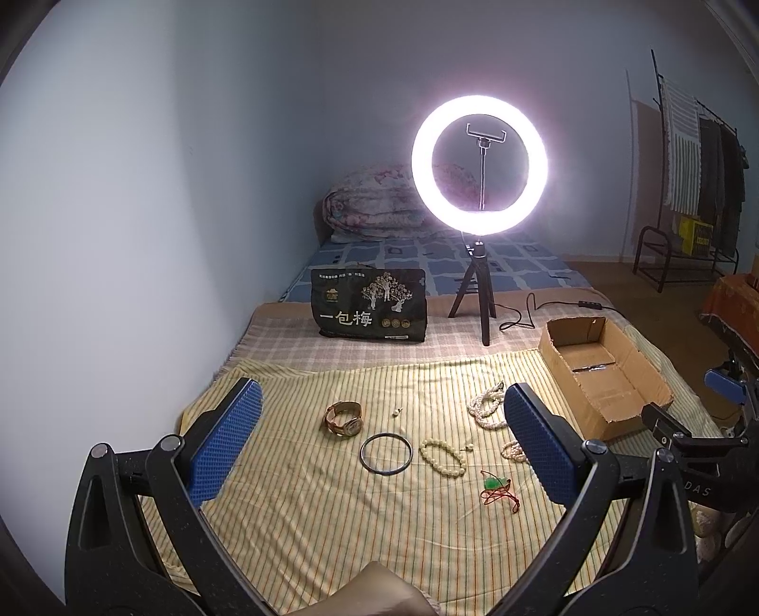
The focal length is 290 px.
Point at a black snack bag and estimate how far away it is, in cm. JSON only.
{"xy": [354, 302], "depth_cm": 58.7}
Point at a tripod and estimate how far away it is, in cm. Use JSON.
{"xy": [478, 268], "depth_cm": 55.4}
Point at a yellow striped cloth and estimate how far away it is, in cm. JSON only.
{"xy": [301, 516], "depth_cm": 27.1}
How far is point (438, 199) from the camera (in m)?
0.480
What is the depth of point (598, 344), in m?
0.485
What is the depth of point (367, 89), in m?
1.397
